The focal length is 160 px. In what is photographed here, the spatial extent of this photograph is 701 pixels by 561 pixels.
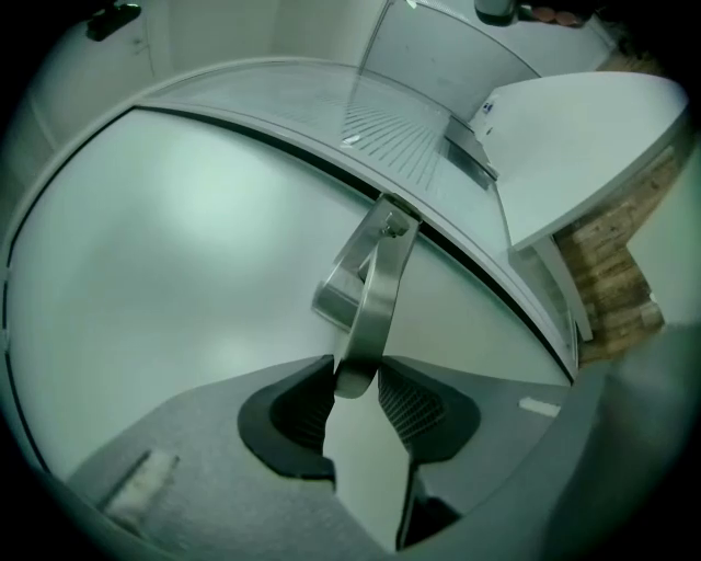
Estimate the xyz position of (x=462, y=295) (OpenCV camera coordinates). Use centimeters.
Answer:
(17.0, 2.7, 22.7)

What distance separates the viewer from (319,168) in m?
0.226

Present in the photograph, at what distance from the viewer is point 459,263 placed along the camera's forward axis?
24.3cm

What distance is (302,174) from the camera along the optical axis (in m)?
0.214

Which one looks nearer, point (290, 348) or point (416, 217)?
point (290, 348)

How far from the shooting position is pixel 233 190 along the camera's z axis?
6.68 inches

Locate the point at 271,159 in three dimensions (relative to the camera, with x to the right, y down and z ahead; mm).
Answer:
(-126, -184, 208)

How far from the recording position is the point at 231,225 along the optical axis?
155 mm

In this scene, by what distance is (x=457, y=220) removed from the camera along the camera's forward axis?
23.5 centimetres

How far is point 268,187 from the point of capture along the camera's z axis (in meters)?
0.187

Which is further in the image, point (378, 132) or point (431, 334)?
point (378, 132)

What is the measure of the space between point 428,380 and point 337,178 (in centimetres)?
26.4

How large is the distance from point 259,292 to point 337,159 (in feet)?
0.674

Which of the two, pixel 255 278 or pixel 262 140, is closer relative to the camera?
pixel 255 278

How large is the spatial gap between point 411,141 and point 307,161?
35.1cm

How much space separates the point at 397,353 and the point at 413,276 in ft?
0.325

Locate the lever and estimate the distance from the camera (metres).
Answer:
(372,297), 0.088 metres

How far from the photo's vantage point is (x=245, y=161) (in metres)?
0.192
